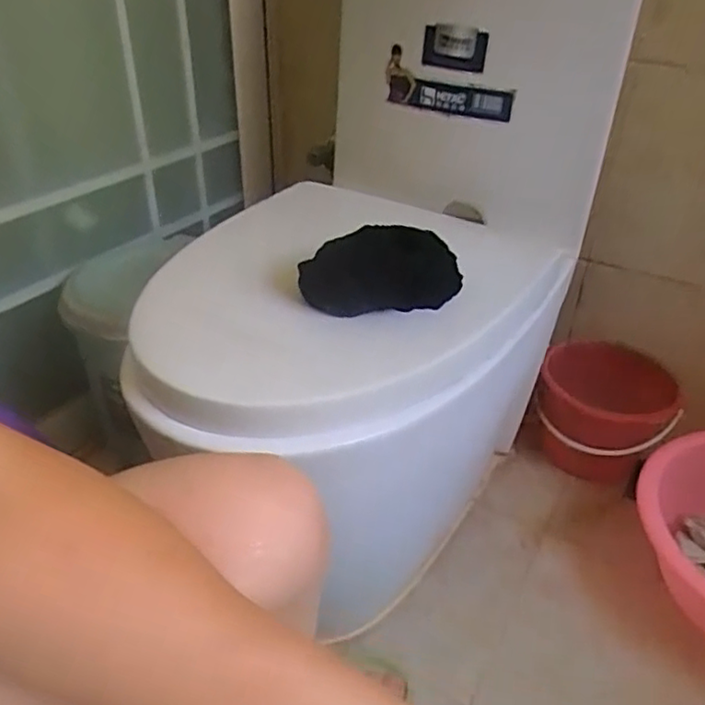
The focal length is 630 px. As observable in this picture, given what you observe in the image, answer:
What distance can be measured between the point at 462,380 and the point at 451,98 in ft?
1.392

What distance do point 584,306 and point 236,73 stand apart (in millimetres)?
791

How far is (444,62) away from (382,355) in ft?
1.450

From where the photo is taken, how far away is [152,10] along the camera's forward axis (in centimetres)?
94.2

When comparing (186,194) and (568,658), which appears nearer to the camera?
(568,658)

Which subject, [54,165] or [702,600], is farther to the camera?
[54,165]

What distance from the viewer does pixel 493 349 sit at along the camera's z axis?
23.26 inches

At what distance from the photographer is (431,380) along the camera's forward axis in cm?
52.9

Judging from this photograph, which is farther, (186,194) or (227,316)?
(186,194)

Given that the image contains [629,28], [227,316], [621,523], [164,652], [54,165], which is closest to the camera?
[164,652]

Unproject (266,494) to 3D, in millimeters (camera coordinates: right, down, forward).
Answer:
(-48, 79, 353)

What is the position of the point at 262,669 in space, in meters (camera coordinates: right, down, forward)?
(-0.037, 0.130, 0.259)

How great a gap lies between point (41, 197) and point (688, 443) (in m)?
0.975

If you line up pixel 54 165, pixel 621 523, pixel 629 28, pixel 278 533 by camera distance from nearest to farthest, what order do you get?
pixel 278 533, pixel 629 28, pixel 54 165, pixel 621 523

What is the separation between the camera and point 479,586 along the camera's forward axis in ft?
2.770

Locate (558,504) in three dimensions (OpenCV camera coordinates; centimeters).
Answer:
(32.7, 24.2, 100.6)

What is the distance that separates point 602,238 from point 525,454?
0.383m

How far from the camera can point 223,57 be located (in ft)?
3.889

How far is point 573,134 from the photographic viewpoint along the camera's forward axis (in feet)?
3.157

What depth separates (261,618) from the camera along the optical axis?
10.84 inches

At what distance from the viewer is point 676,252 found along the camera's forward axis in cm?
105.5

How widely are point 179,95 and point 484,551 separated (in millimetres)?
869

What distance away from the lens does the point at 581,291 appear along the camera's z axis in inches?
43.82
